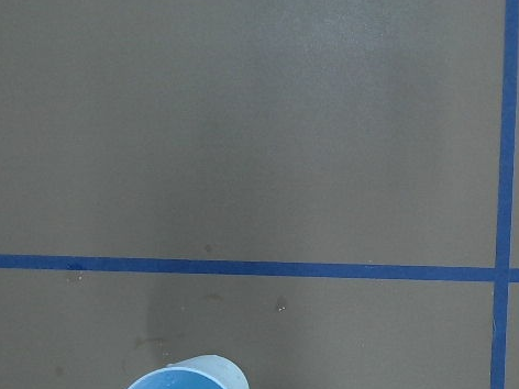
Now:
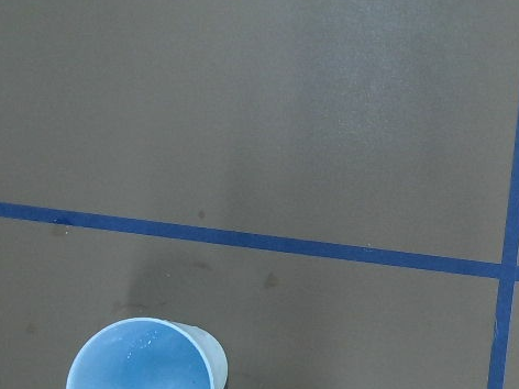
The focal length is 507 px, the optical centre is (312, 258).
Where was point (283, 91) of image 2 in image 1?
[273, 121]
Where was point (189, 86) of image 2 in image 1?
[181, 123]
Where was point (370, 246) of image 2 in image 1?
[370, 263]
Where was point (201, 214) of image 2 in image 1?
[208, 248]
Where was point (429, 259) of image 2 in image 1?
[427, 270]
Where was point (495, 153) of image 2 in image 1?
[482, 163]
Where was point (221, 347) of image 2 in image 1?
[242, 372]
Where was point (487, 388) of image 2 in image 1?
[490, 383]
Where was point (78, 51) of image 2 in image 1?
[67, 98]
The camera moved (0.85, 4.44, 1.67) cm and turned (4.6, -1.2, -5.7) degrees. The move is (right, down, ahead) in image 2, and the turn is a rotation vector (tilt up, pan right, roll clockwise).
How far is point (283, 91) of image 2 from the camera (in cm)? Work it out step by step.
In image 1: (273, 121)
Lens distortion: small
Without the rotation = (273, 121) rotated by (-4.6, 1.2, 5.7) degrees = (296, 161)
Parallax in y = 161 - 91 = 70 px
Pixels from centre = 161 - 258 = -97 px
Depth = (focal length · move down - pixels from centre · move ahead) / parallax = (507 · 4.44 - (-97) · 1.67) / 70 = (2251.08 - (-161.99)) / 70 = 2413.07 / 70 = 34.5 cm
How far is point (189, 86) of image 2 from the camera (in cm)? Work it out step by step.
In image 1: (181, 123)
Lens distortion: small
Without the rotation = (181, 123) rotated by (-4.6, 1.2, 5.7) degrees = (206, 155)
Parallax in y = 155 - 86 = 69 px
Pixels from centre = 155 - 258 = -103 px
Depth = (focal length · move down - pixels from centre · move ahead) / parallax = (507 · 4.44 - (-103) · 1.67) / 69 = (2251.08 - (-172.01)) / 69 = 2423.09 / 69 = 35.1 cm
